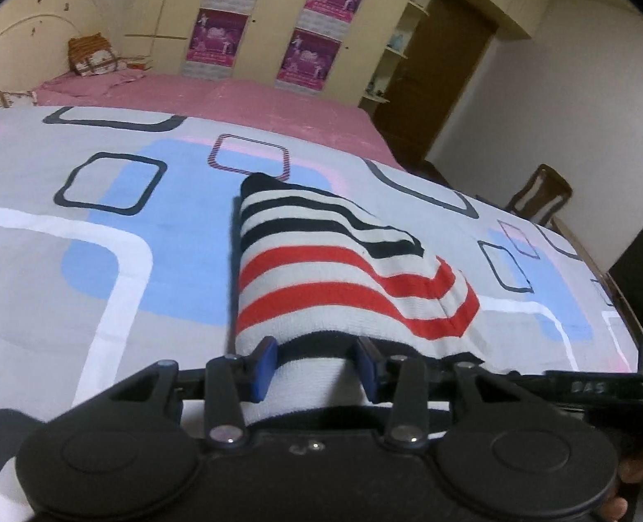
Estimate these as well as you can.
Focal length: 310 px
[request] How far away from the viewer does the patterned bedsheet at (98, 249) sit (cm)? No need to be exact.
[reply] 20 centimeters
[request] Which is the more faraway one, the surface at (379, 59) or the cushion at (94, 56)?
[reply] The surface at (379, 59)
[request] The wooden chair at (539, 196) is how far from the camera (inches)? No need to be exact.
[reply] 75 inches
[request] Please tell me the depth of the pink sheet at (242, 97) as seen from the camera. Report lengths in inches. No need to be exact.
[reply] 60 inches
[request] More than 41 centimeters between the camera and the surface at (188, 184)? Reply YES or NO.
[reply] NO
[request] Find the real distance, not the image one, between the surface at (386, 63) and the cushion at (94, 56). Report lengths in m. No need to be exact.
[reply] 2.30 meters
